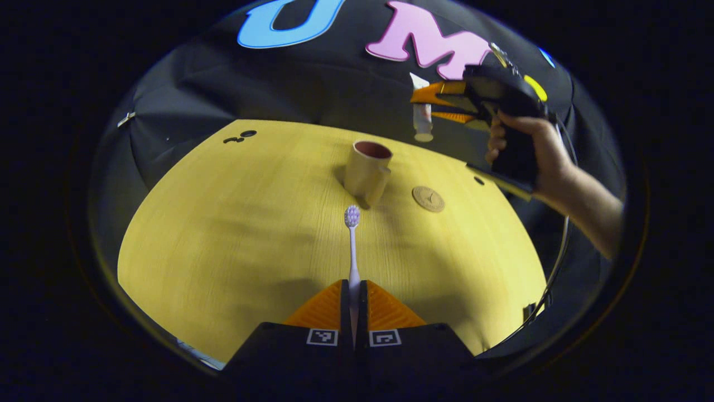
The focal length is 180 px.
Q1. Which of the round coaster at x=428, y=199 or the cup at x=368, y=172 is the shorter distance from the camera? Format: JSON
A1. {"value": "cup"}

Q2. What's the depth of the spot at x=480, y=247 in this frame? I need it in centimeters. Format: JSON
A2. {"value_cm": 31.0}

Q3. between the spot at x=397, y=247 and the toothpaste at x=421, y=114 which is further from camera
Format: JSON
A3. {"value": "spot at x=397, y=247"}

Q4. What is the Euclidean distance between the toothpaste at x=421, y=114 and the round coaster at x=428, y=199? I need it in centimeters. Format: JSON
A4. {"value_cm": 23.8}

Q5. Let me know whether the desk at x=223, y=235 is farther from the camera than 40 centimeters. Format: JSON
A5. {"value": false}

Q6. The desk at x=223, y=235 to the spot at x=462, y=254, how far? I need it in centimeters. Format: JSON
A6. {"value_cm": 40.9}

